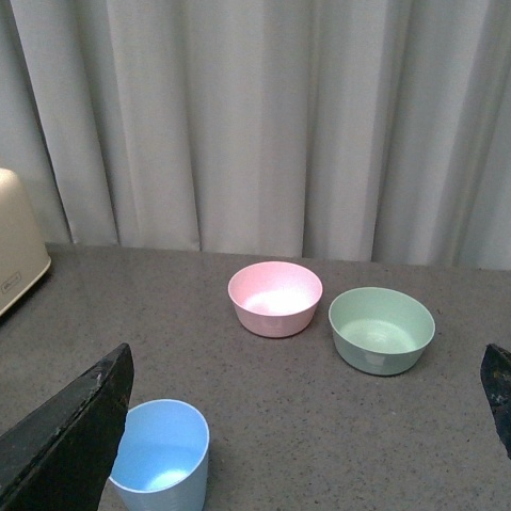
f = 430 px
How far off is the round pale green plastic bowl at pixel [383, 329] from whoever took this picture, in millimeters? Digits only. 527
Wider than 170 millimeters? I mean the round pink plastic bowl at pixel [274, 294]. no
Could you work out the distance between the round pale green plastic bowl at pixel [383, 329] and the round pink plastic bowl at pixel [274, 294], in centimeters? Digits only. 15
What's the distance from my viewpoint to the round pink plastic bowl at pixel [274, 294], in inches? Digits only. 23
